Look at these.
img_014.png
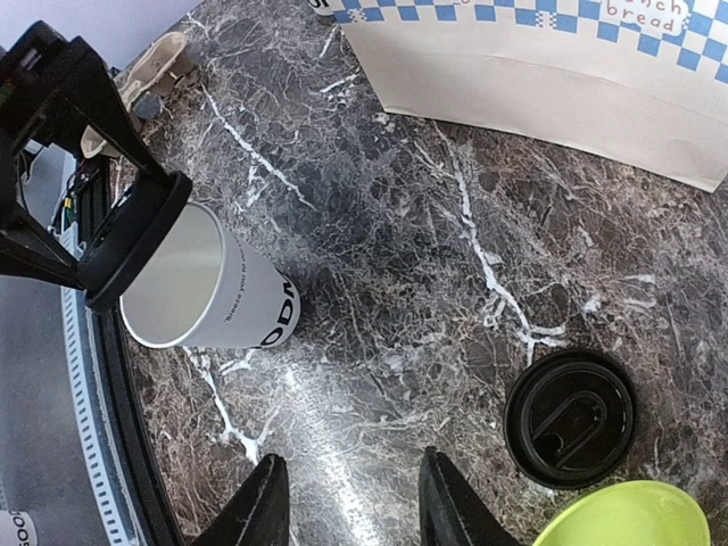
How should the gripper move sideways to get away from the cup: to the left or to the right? right
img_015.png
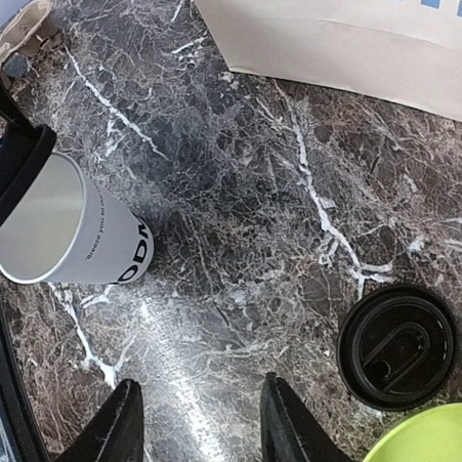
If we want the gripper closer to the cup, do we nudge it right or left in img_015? left
